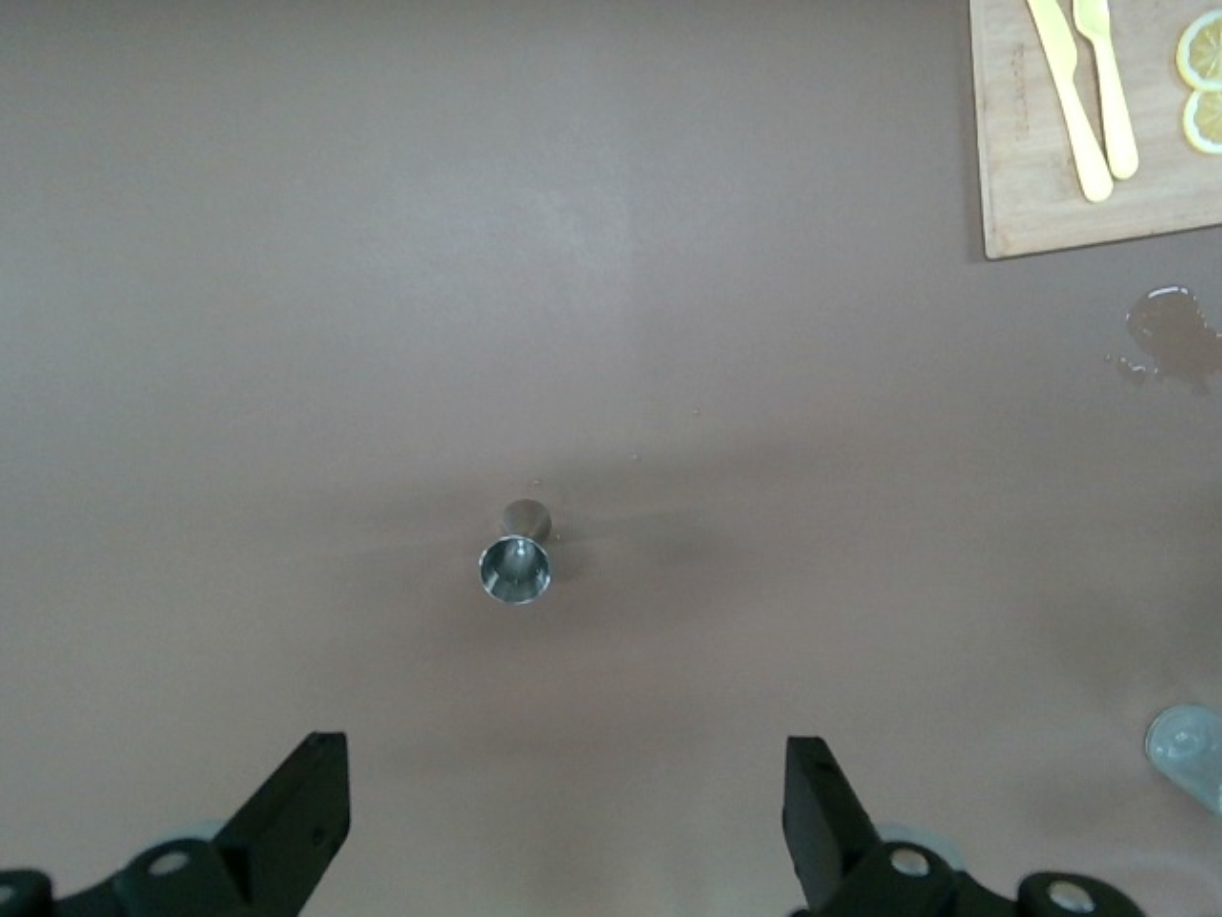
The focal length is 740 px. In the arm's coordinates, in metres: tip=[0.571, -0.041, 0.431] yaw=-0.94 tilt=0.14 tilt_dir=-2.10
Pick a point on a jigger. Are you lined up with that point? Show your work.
Jigger: pixel (514, 562)
Spot straight below the gripper: (573, 428)
Offset right in the image ≈ -0.044 m
Offset up in the image ≈ -0.078 m
Image right, in the arm's axes = (cos(yaw), sin(yaw)) = (cos(-0.94), sin(-0.94)) = (0.590, -0.808)
Image up, in the arm's axes = (-sin(yaw), cos(yaw)) = (0.808, 0.590)
Move = offset right × image right + offset up × image up = -0.044 × (0.590, -0.808) + (-0.078) × (0.808, 0.590) = (-0.089, -0.010) m
Goal = tip + move = (0.571, -0.041) + (-0.089, -0.010) = (0.482, -0.051) m
Length of the move = √((-0.089)² + (-0.010)²) = 0.090 m
Lined up (within 0.02 m)? 0.090 ≥ 0.02, so no
